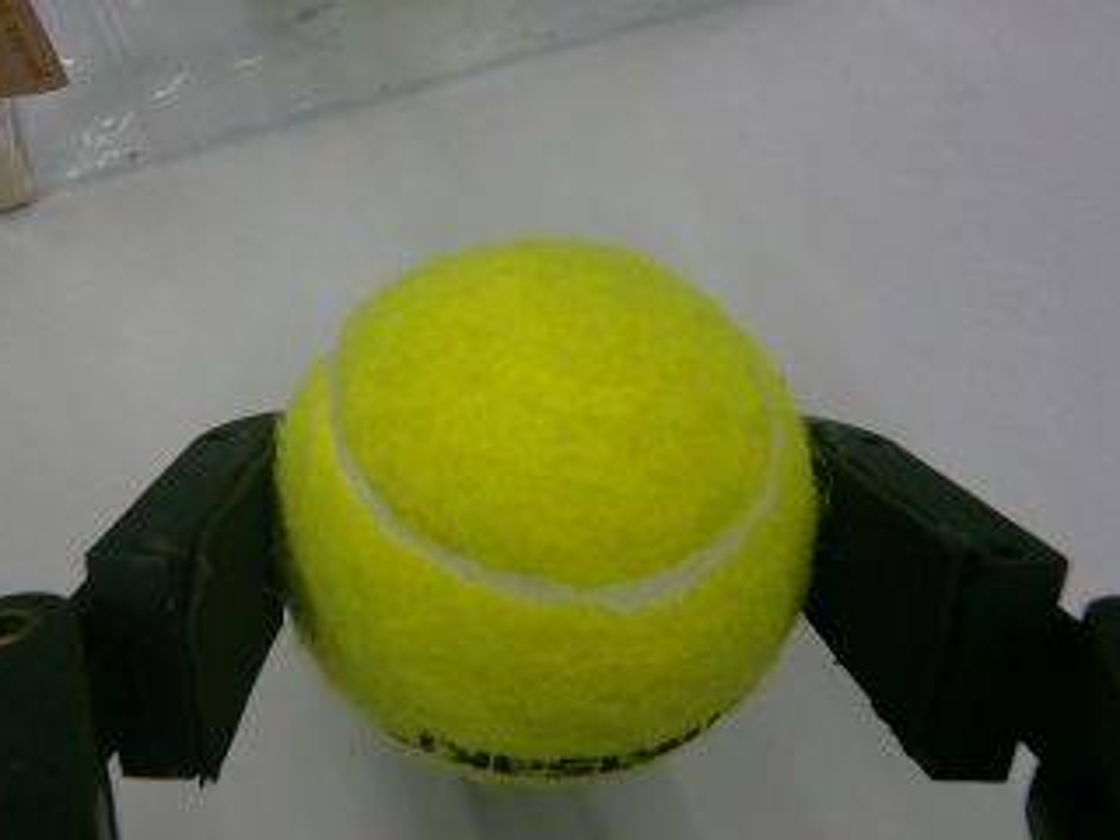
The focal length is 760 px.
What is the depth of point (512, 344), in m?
0.060
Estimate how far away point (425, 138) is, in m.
0.187
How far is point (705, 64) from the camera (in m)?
0.198
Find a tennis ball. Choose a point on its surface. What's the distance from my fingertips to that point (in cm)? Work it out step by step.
Where the fingertips would meet: at (531, 477), depth ≈ 11.2 cm
Tennis ball: at (547, 463), depth ≈ 5.6 cm
Forward = object depth − fingertip depth = 5.6 − 11.2 = -5.6 cm
Right of the fingertips ≈ -0.3 cm
Down from the fingertips ≈ -0.5 cm
Distance = √(forward² + right² + down²) = √((-5.6)² + (-0.3)² + (-0.5)²) = 5.6 cm
